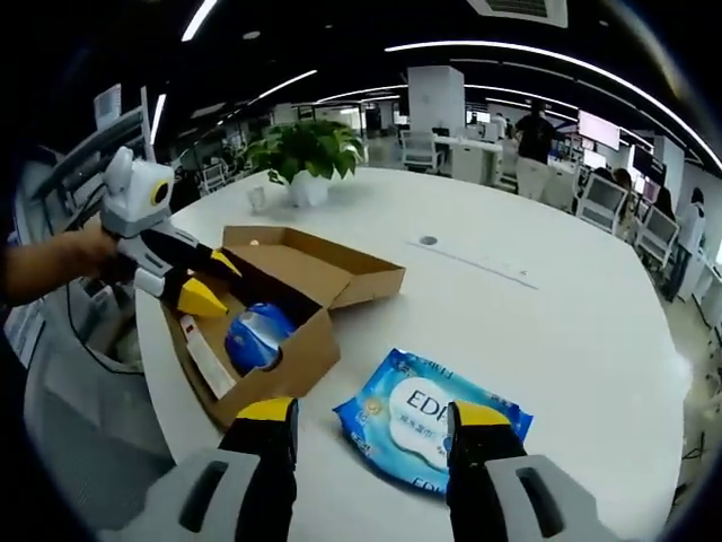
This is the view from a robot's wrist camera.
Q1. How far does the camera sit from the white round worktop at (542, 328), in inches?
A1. 11.5

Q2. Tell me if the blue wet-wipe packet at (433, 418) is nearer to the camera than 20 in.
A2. yes

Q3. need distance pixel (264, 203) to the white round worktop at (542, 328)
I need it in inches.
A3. 34.7

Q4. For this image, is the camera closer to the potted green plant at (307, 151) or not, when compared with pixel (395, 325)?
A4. no

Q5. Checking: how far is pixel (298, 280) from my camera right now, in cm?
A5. 29.4

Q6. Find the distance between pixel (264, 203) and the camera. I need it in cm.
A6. 76.6

